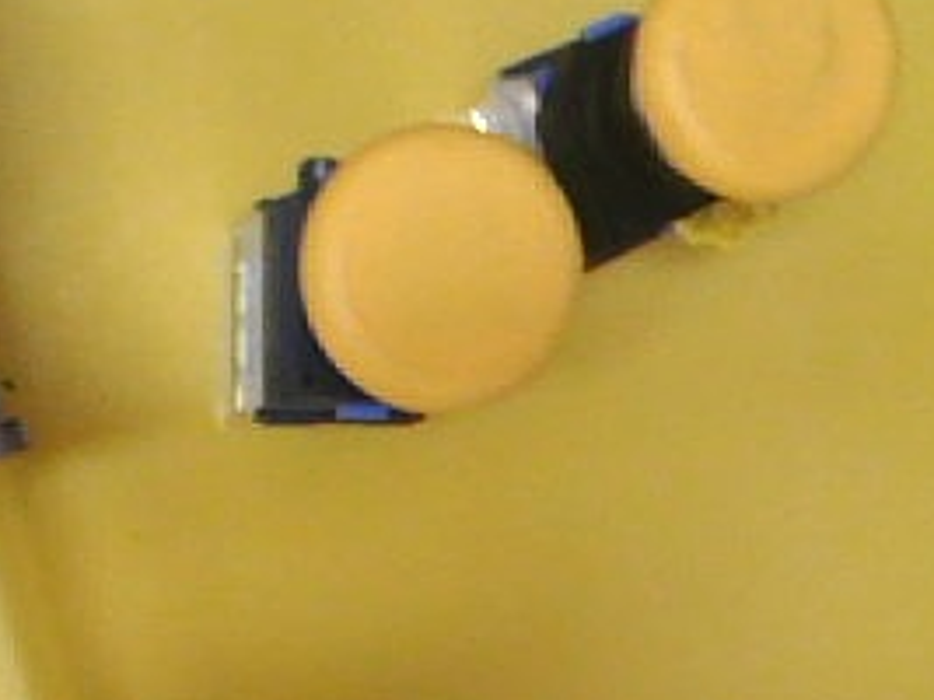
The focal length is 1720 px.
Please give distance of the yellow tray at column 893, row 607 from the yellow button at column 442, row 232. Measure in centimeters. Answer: It comes to 14.4 centimeters.
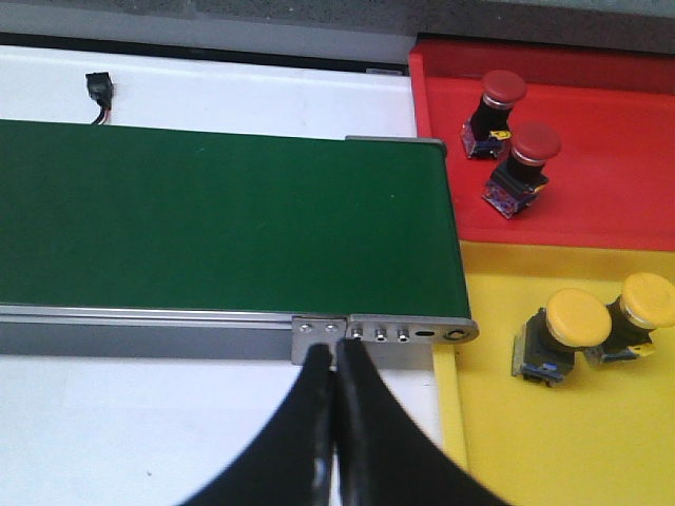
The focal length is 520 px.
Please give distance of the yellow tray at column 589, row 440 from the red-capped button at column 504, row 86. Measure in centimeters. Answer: It comes to 27.4 centimeters.
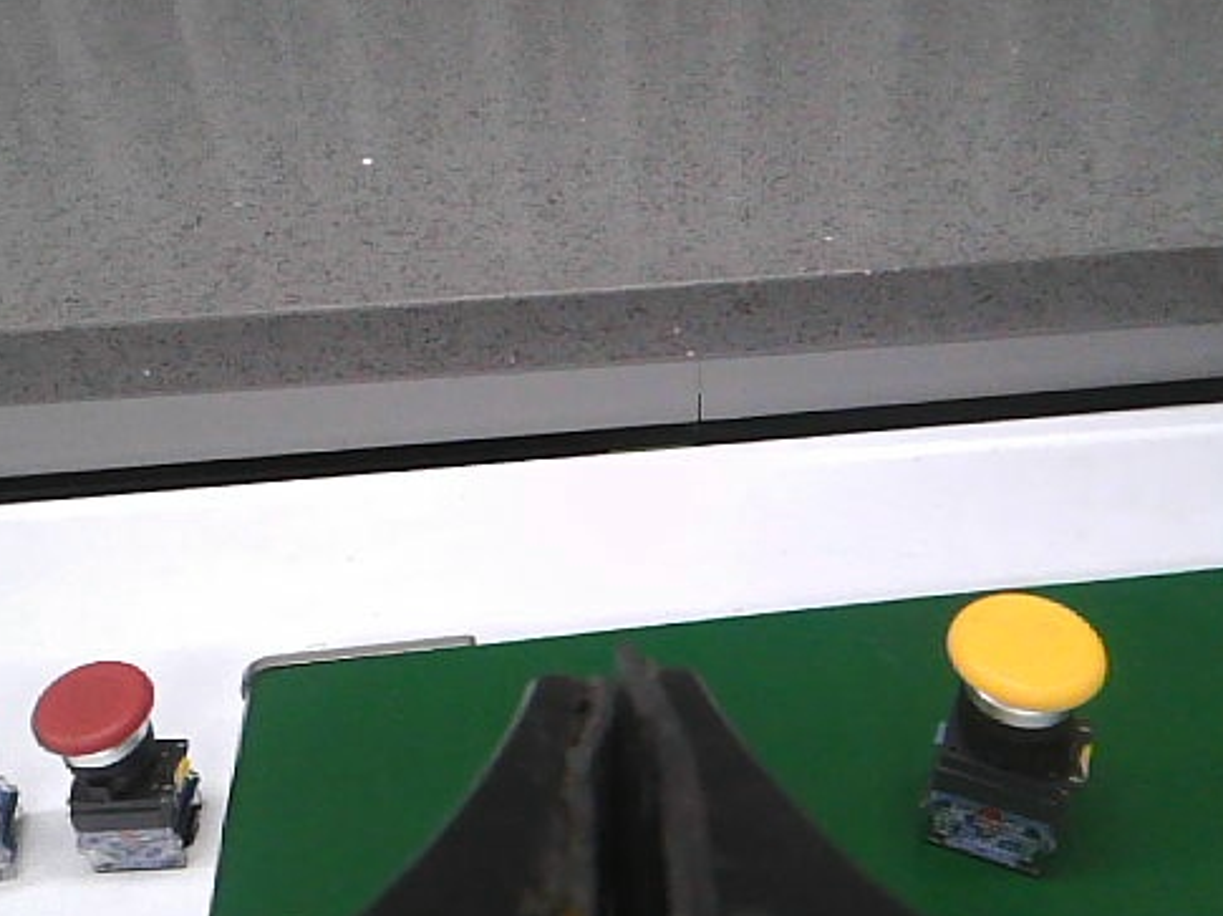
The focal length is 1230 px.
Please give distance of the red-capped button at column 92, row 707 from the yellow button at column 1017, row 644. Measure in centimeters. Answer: It comes to 29.2 centimeters.
